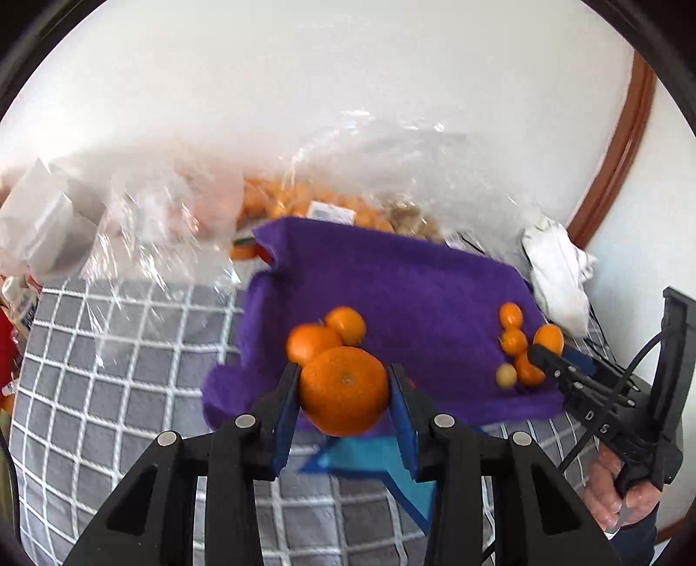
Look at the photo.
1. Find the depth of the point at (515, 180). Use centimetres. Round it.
41 centimetres.
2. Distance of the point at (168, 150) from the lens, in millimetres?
296 millimetres.
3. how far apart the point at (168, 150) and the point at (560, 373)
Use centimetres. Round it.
54 centimetres.
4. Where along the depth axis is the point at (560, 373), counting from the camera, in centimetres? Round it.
15 centimetres.
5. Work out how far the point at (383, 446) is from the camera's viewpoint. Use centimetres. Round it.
18 centimetres.
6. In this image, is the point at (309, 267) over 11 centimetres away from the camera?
Yep.
